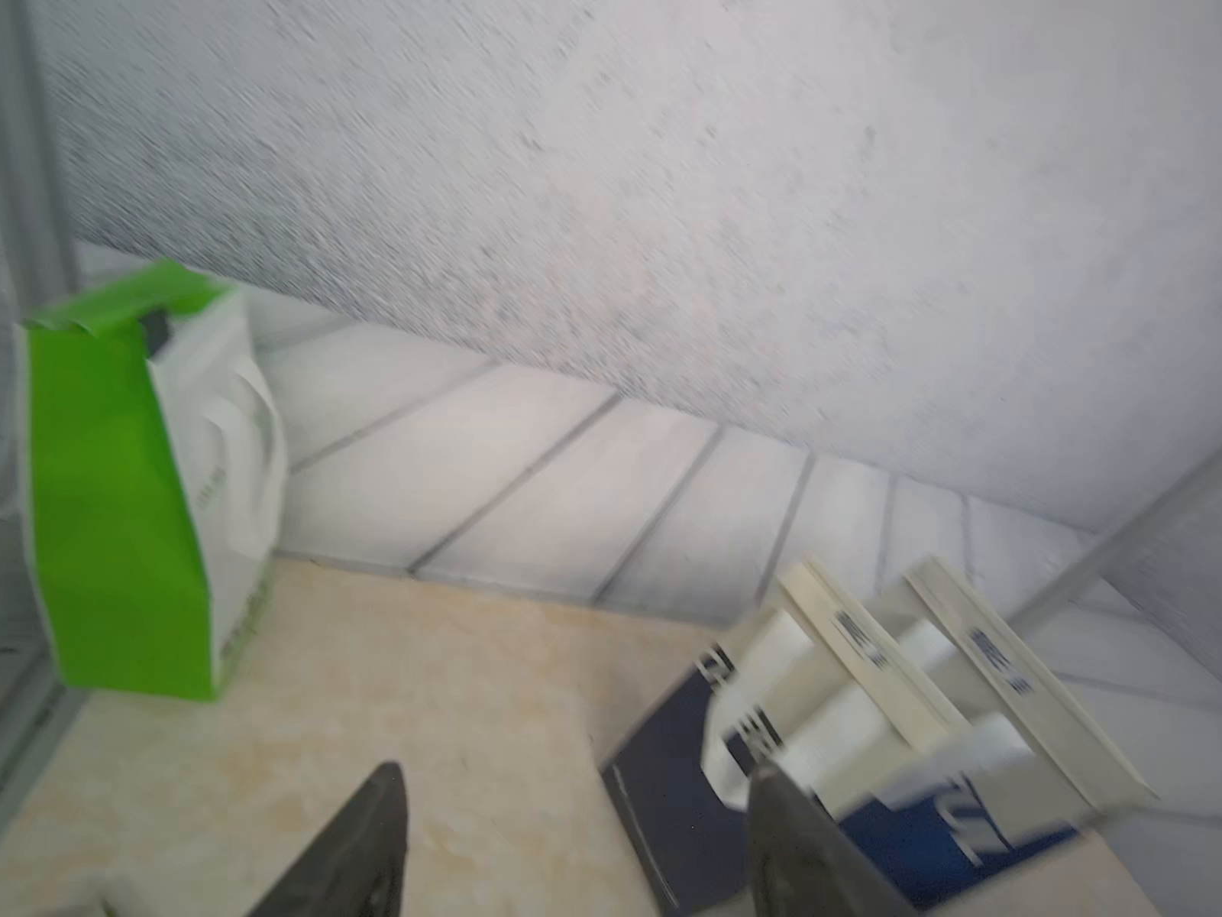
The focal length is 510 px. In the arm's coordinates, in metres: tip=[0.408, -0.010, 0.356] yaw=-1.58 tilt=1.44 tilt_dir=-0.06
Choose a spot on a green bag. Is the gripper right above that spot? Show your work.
Green bag: pixel (150, 431)
Spot straight below the gripper: below the image
Gap right in the image ≈ -0.191 m
Gap up in the image ≈ 0.184 m
Image right, in the arm's axes = (cos(yaw), sin(yaw)) = (cos(-1.58), sin(-1.58)) = (-0.009, -1.000)
Image up, in the arm's axes = (-sin(yaw), cos(yaw)) = (1.000, -0.009)
Move = gap right × image right + gap up × image up = -0.191 × (-0.009, -1.000) + 0.184 × (1.000, -0.009) = (0.186, 0.189) m
New position = tip + move = (0.408, -0.010) + (0.186, 0.189) = (0.594, 0.179) m
Distance to move = √(0.186² + 0.189²) = 0.265 m
Lined up (within 0.02 m)? 0.265 ≥ 0.02, so no
